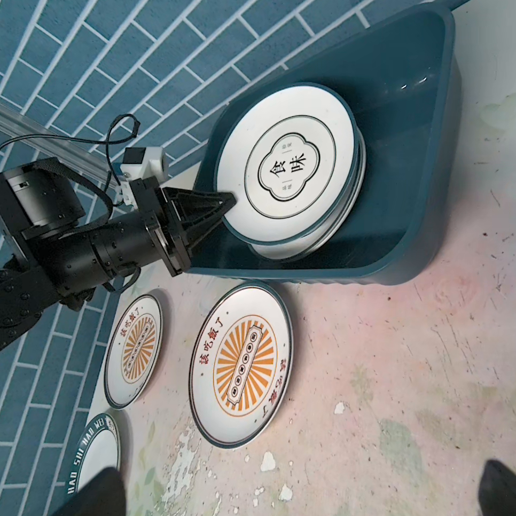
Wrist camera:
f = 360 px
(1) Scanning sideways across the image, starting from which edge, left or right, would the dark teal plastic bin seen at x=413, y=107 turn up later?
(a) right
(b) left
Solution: (b)
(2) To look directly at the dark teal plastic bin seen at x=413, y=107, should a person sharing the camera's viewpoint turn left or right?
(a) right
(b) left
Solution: (a)
